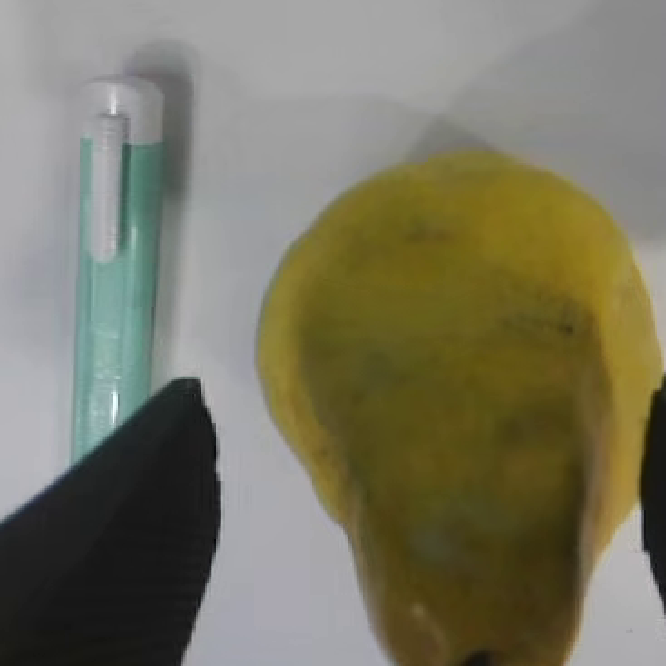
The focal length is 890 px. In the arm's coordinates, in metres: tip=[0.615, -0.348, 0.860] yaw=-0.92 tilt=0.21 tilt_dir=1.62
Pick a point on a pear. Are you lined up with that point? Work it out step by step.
Pear: pixel (465, 394)
Where the gripper would land: (422, 401)
Error right in the picture ≈ 0.007 m
Error up in the picture ≈ 0.006 m
Picture right, in the arm's axes = (cos(yaw), sin(yaw)) = (cos(-0.92), sin(-0.92)) = (0.606, -0.796)
Picture up, in the arm's axes = (-sin(yaw), cos(yaw)) = (0.796, 0.606)
Move = error right × picture right + error up × picture up = 0.007 × (0.606, -0.796) + 0.006 × (0.796, 0.606) = (0.009, -0.002) m
Target = tip + move = (0.615, -0.348) + (0.009, -0.002) = (0.624, -0.350) m
Length of the move = √(0.009² + (-0.002)²) = 0.009 m
Lined up (within 0.02 m)? 0.009 < 0.02, so yes
